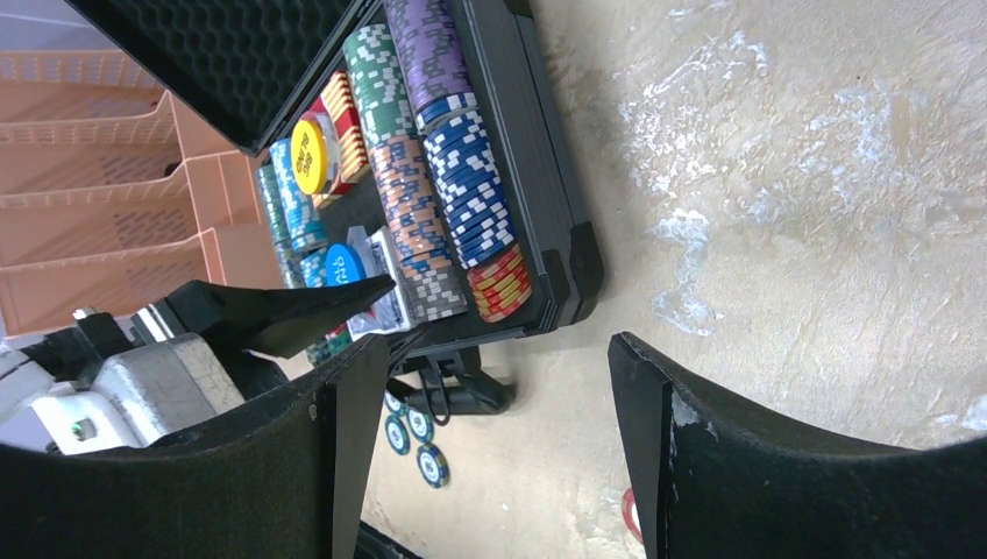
**Question:** how far to the blue disc seen at <399, 439> from the fingertips
In cm, please. A rough figure will do. Tell me briefly.
**Answer:** Looks like 37 centimeters.

